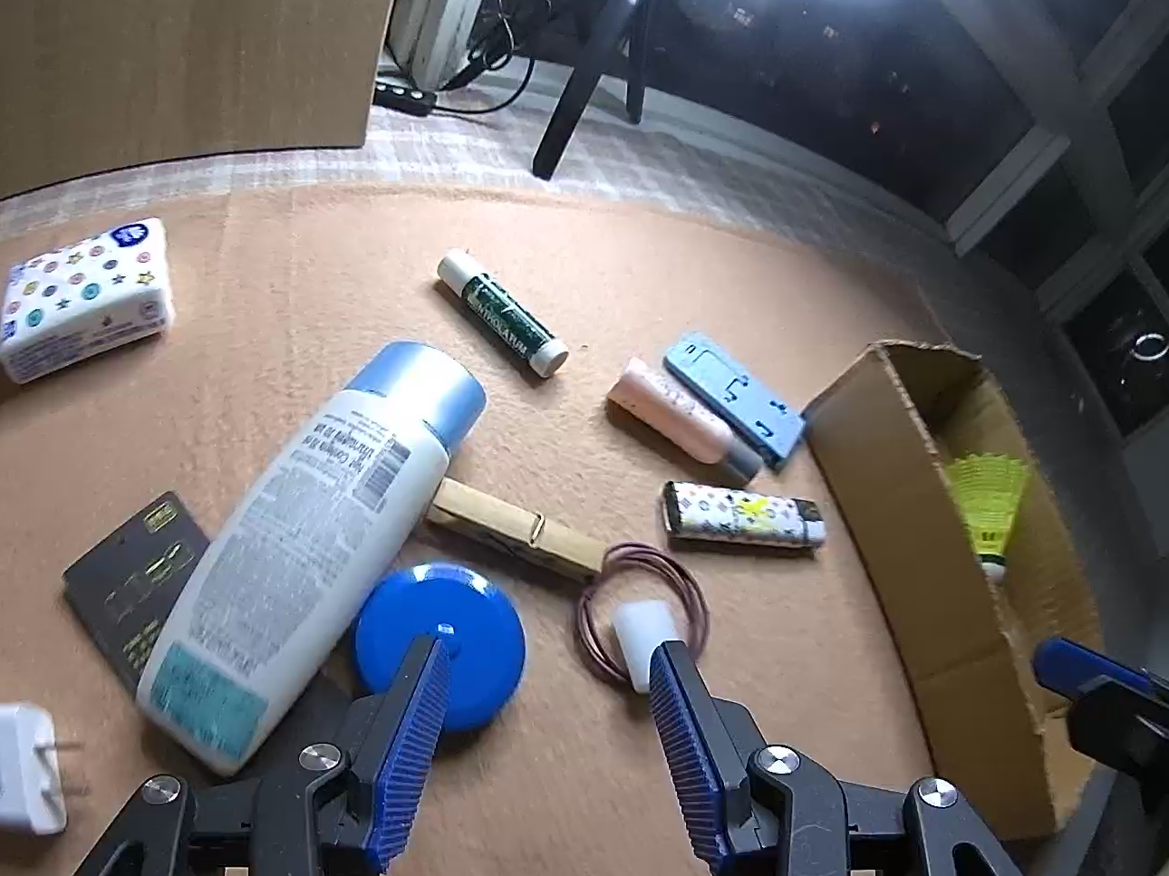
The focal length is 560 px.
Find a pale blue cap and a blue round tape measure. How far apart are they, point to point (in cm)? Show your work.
Pale blue cap: at (419, 378), depth ≈ 17.0 cm
Blue round tape measure: at (449, 603), depth ≈ 15.6 cm
Gap across the image ≈ 6.9 cm
Depth gap = 17.0 - 15.6 = 1.4 cm
Total distance = √(gap across the image² + depth gap²) = √(6.9² + 1.4²) = 7.0 cm
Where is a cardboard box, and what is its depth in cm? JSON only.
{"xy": [907, 428], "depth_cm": 20.6}
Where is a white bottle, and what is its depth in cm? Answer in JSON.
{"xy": [318, 529], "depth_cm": 14.0}
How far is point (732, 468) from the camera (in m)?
0.225
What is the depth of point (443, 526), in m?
0.181
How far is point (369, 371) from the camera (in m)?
0.168
